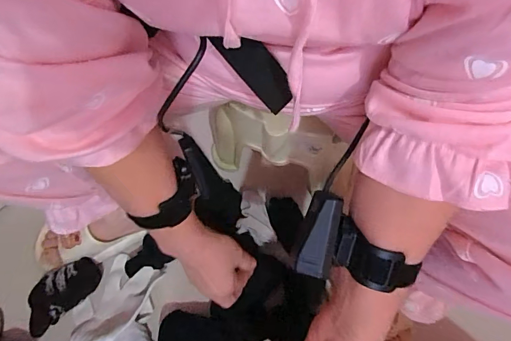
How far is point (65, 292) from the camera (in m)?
0.57
